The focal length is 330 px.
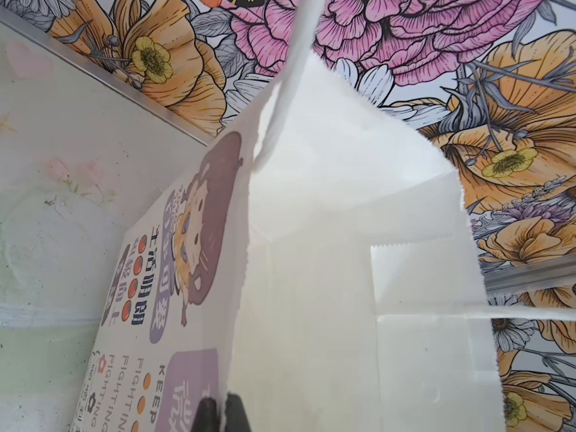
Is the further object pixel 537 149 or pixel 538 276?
pixel 538 276

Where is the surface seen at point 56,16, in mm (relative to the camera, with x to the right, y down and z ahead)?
(-302, -244, 387)

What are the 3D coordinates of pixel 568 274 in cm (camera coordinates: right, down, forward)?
(54.1, 11.2, 78.2)

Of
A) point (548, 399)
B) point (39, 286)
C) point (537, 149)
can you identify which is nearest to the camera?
point (39, 286)

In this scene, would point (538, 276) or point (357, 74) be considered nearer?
point (357, 74)

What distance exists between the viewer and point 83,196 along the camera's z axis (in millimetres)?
343

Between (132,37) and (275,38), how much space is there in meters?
0.19

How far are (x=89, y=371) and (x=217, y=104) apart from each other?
1.242 feet

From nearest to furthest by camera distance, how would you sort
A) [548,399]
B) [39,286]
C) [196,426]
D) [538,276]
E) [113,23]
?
[196,426], [39,286], [113,23], [548,399], [538,276]

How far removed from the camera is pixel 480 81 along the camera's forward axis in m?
0.47

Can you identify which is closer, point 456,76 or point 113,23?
point 113,23

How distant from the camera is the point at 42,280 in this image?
28.6 cm

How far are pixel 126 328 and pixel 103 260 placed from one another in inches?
6.84

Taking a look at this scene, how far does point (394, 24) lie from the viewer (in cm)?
40.8

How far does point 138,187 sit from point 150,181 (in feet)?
0.06

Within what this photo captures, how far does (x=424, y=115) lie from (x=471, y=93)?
2.09 inches

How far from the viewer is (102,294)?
32.1 cm

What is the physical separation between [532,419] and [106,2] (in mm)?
981

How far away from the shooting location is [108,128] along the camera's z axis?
1.298 ft

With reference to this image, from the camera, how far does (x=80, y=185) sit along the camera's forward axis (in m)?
0.35

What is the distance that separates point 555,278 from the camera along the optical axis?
0.80 meters

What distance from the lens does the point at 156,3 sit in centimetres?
37.9

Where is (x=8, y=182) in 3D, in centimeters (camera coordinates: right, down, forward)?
(-29.0, -3.4, 29.4)
